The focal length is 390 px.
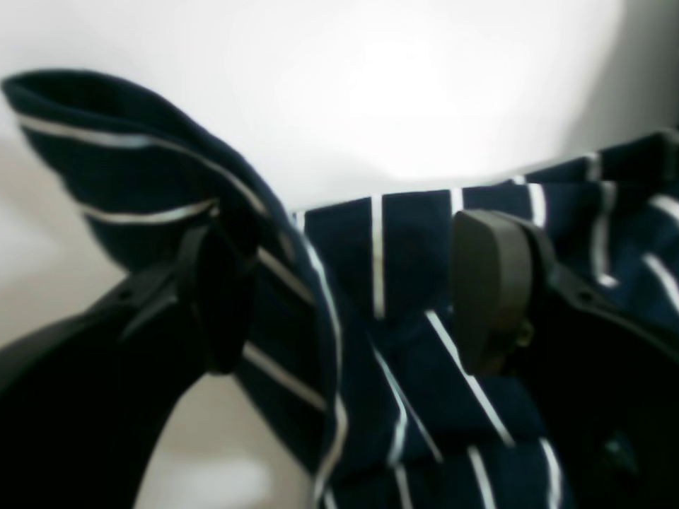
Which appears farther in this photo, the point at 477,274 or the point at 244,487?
the point at 244,487

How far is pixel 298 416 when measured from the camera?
0.464ft

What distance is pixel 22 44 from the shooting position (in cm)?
16.5

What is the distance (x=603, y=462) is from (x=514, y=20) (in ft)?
0.47

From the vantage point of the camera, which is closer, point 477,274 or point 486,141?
point 477,274

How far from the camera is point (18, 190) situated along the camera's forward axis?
6.59 inches

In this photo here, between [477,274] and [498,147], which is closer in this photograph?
[477,274]

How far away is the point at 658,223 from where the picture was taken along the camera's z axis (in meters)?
0.12

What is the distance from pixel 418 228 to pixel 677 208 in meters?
0.09

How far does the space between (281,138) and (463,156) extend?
0.228ft

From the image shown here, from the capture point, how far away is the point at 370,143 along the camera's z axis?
0.15m

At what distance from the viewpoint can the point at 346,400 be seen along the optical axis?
12.5cm

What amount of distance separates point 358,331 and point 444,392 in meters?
0.04

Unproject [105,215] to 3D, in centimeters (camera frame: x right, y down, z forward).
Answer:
(-7.4, -1.2, 12.7)

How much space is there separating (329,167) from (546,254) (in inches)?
3.57

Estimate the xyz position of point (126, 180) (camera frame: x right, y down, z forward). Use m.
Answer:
(-0.065, -0.023, 0.123)

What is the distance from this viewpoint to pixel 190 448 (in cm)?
16.0

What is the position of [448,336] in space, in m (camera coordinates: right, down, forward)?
(0.041, 0.030, 0.139)

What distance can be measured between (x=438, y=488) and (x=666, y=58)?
170 millimetres

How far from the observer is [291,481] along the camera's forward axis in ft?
0.51

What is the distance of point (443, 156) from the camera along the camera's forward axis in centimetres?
14.2
